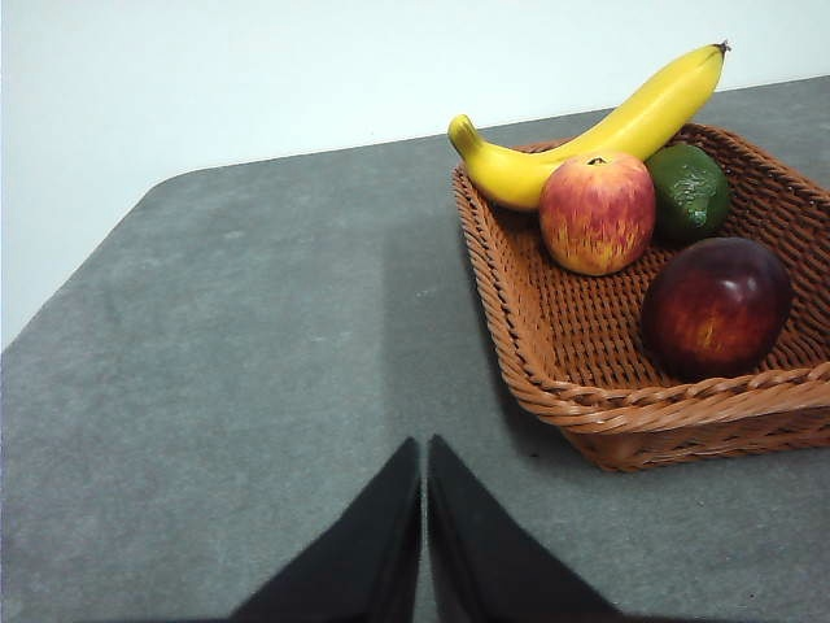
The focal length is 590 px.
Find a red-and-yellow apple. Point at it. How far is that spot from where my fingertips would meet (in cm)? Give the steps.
Where the fingertips would meet: at (429, 453), depth ≈ 12.3 cm
Red-and-yellow apple: at (597, 212), depth ≈ 34.1 cm
Forward = object depth - fingertip depth = 34.1 - 12.3 = 21.8 cm
Right of the fingertips ≈ 9.9 cm
Down from the fingertips ≈ -8.8 cm
Straight-line distance = √(forward² + right² + down²) = √(21.8² + 9.9² + (-8.8)²) = 25.5 cm
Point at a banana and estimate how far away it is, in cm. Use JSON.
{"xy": [608, 126], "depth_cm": 40.8}
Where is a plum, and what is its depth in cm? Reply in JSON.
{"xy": [716, 306], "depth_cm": 25.6}
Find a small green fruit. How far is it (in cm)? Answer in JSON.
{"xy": [689, 191], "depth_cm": 36.2}
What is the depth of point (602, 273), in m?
0.37
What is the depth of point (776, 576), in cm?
21.2
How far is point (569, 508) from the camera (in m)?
0.25
